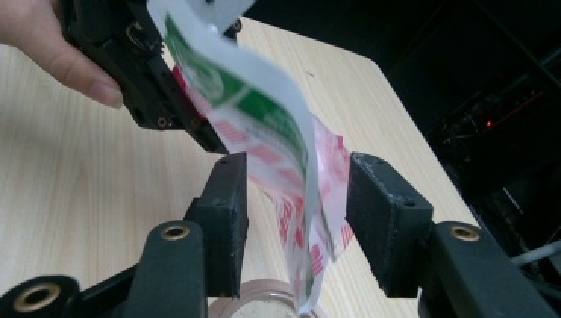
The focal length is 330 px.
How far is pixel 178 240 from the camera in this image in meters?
0.065

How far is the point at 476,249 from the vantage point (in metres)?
0.064

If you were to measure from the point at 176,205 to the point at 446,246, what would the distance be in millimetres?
244

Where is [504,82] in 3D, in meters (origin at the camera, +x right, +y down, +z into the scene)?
(1.209, -0.415, 1.812)

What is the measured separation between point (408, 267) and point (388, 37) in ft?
5.409

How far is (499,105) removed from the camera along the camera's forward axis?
1.853 m

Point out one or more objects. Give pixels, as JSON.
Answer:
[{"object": "clear round cup", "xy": [267, 311]}]

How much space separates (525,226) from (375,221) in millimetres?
2151

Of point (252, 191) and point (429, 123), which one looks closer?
point (252, 191)

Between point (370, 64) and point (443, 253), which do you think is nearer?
point (443, 253)

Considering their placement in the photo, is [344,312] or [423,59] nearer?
[344,312]

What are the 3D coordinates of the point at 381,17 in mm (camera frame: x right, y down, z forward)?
(459, -647, 1512)

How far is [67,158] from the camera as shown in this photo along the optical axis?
25.2 cm

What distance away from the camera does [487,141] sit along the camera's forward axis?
186.6 centimetres

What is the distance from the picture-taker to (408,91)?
159.1 cm

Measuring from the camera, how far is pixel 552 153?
1.403 m

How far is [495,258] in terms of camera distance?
0.062m
